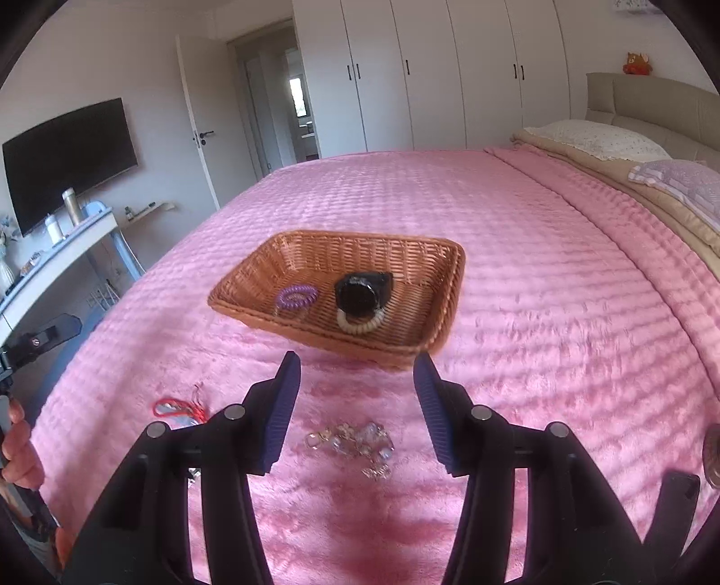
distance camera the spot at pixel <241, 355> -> Roughly 30.6 centimeters.
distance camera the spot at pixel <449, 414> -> Roughly 7.8 centimeters.
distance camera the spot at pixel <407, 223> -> Roughly 52.1 centimeters.
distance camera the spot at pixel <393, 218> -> Roughly 55.2 centimeters.
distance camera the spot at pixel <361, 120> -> Roughly 176.4 centimeters.
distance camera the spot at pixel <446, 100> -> Roughly 157.7 centimeters.
